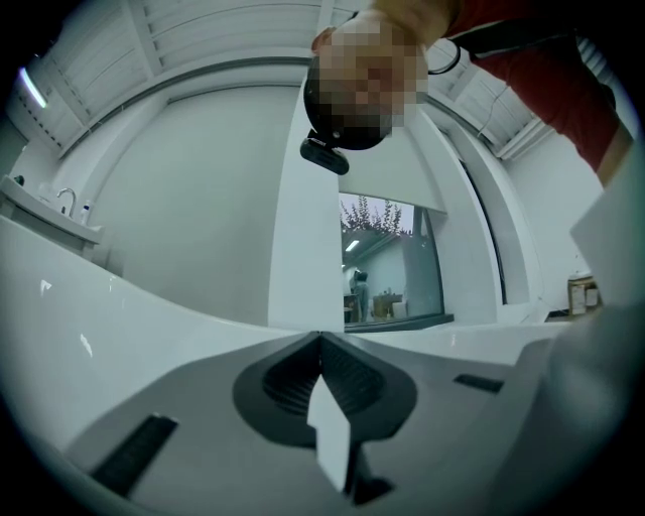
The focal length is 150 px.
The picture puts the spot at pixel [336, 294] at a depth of 43.2 centimeters.
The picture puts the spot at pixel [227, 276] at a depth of 55.0 centimeters.
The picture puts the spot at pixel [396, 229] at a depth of 109.7 centimeters.
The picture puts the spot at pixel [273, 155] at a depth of 73.4 centimeters.
